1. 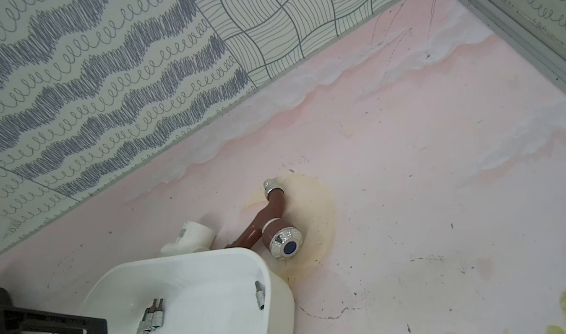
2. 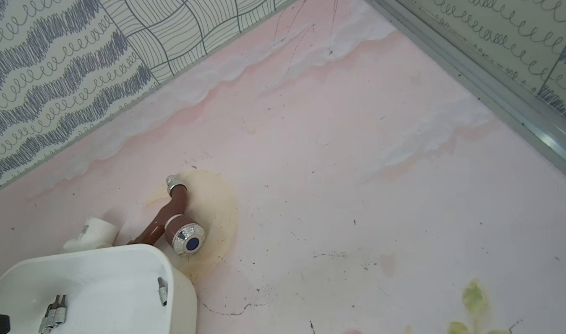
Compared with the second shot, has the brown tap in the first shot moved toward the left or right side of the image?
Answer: right
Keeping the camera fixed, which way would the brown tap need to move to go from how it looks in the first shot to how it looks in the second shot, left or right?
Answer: left
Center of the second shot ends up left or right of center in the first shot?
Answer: right
